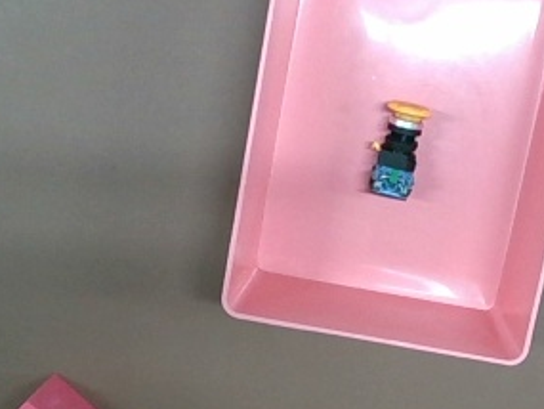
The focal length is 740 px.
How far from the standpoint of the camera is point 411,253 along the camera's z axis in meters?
0.656

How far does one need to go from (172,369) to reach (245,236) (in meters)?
0.171

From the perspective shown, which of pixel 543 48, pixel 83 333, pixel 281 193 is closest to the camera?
pixel 543 48

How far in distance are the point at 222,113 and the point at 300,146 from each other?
0.074 m

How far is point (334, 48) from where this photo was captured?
63.3 centimetres

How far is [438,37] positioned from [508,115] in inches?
3.60

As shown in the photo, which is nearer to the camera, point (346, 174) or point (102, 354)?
point (346, 174)

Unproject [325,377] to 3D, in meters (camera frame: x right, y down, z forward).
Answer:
(0.051, 0.160, 0.690)

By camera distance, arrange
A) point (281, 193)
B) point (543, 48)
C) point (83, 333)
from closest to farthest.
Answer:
1. point (543, 48)
2. point (281, 193)
3. point (83, 333)

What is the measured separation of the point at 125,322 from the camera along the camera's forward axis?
2.322ft

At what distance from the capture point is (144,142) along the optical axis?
2.207ft

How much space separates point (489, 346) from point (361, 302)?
4.55 inches

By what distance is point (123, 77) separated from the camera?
66.5 cm

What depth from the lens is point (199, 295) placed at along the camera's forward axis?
0.692m

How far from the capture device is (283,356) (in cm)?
69.2

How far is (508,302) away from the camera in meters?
0.618

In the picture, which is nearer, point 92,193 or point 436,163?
point 436,163

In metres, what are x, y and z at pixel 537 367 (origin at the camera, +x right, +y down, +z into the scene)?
(0.245, 0.152, 0.660)

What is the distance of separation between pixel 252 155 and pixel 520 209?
23.6 centimetres

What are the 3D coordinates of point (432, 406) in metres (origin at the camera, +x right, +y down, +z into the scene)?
(0.150, 0.188, 0.681)

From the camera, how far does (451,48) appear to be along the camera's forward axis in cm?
61.7

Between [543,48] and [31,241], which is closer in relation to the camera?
[543,48]

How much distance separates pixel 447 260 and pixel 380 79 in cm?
17.3
